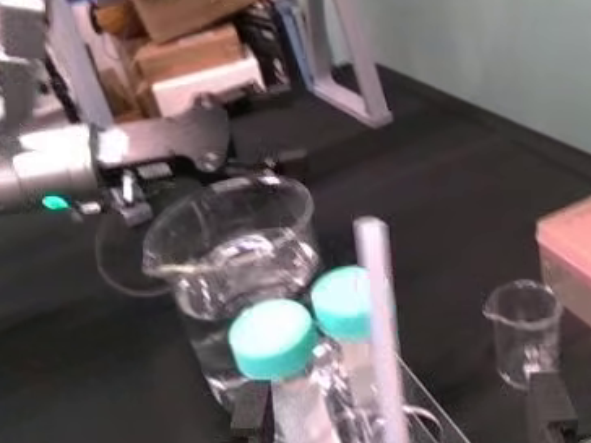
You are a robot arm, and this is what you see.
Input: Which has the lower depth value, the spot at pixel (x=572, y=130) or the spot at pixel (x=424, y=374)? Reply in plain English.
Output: Looks like the spot at pixel (x=424, y=374).
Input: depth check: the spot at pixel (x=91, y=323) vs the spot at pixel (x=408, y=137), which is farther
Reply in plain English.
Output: Looks like the spot at pixel (x=408, y=137).
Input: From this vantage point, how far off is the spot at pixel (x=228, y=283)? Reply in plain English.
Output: The spot at pixel (x=228, y=283) sits about 33.7 cm away.
